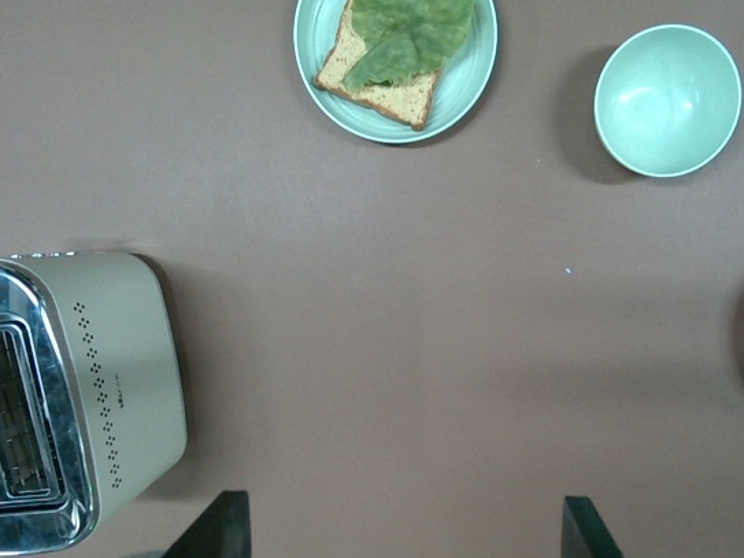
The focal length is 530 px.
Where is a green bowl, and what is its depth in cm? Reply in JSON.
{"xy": [669, 85], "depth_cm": 51.7}
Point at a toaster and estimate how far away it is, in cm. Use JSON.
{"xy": [89, 394], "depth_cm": 44.4}
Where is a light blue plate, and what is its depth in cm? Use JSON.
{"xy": [461, 85], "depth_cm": 53.0}
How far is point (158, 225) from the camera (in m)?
0.57
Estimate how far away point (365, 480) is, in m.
0.61
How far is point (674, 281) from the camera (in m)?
0.56
